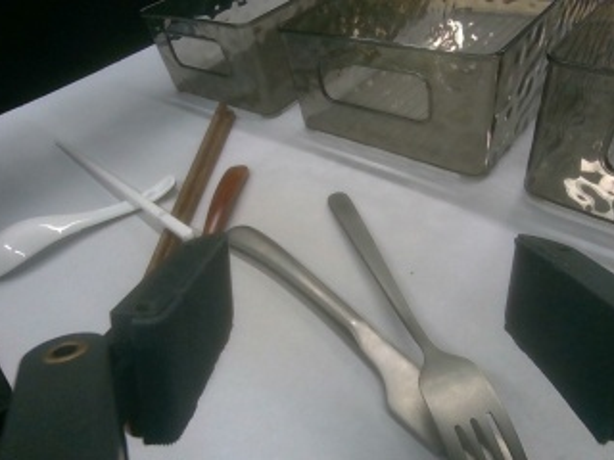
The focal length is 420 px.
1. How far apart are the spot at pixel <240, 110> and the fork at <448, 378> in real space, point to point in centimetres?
My estimate is 29.9 cm.
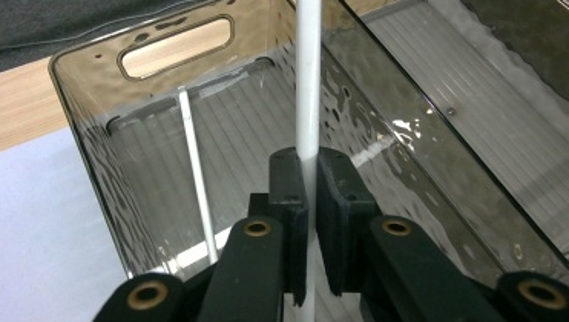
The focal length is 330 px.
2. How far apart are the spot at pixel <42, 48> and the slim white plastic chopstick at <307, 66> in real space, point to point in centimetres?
My estimate is 131.9 cm.
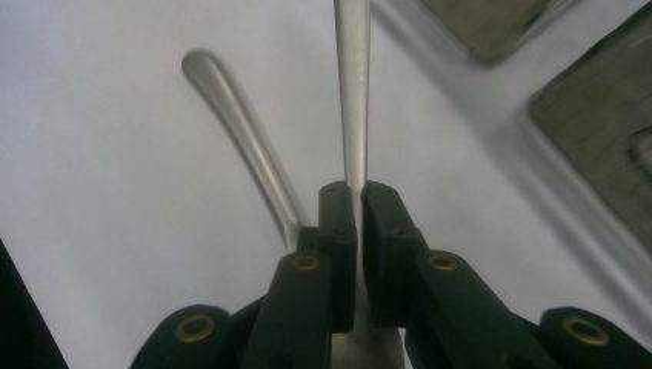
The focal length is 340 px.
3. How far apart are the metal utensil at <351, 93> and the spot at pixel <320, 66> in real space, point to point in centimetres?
My estimate is 8.9 cm.
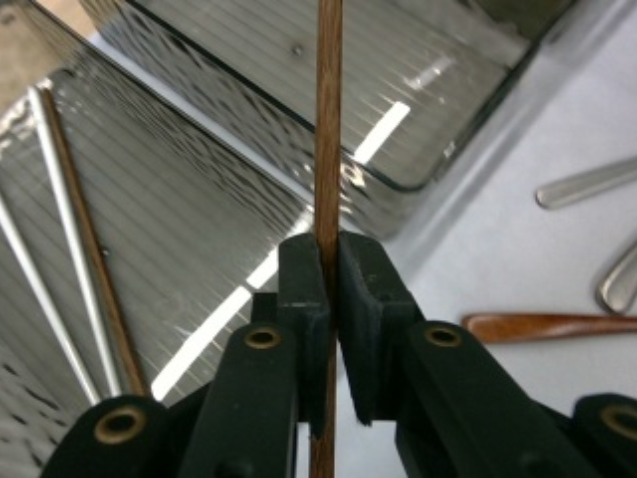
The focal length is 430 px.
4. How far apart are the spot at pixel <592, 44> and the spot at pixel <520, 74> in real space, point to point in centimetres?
My estimate is 13.9 cm.
